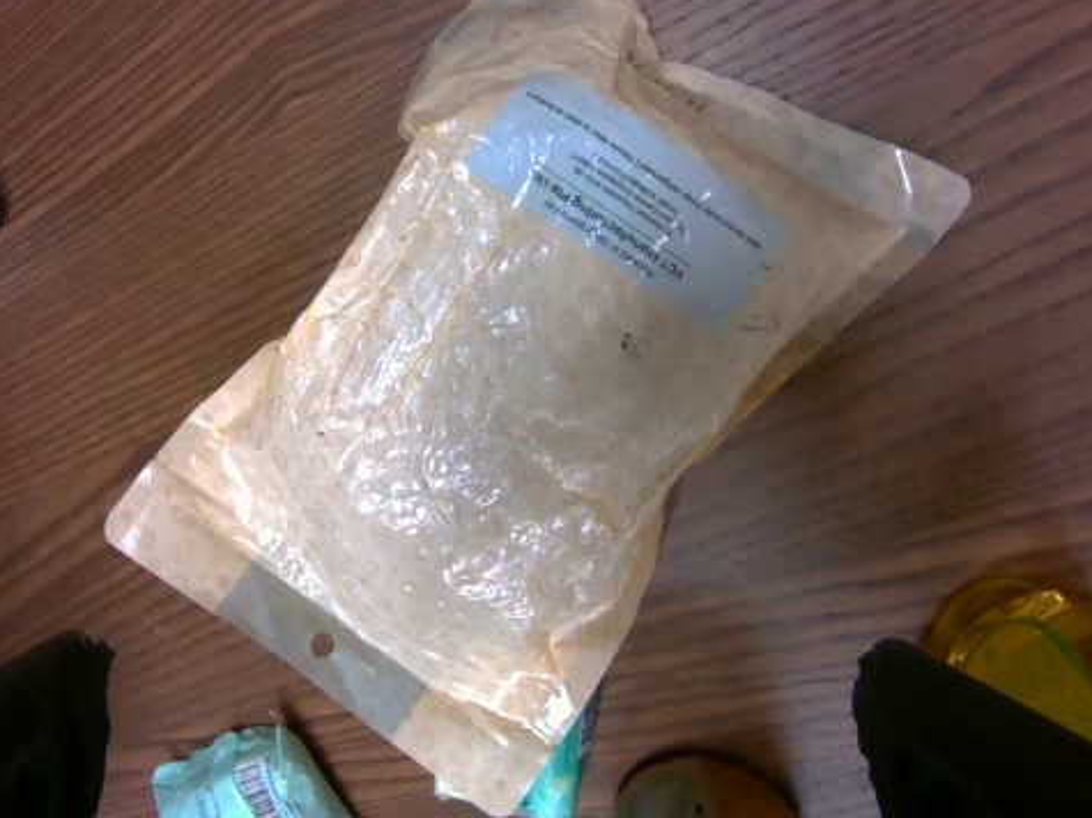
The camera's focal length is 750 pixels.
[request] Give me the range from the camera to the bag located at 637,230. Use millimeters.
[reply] 188 millimeters
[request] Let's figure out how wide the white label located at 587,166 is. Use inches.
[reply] 1.3 inches
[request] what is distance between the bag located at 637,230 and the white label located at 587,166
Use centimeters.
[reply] 2.0 centimeters
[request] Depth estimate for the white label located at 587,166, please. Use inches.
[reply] 7.2 inches
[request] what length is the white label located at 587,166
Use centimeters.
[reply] 7.7 centimeters
